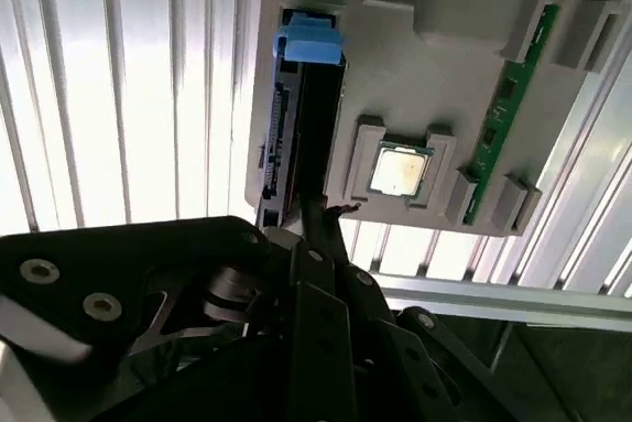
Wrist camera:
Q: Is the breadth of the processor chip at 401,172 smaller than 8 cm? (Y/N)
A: Y.
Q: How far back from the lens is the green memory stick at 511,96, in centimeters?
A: About 25.9 cm.
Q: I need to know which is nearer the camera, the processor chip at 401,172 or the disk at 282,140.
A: The disk.
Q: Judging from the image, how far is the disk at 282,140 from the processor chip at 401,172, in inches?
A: About 6.6 in.
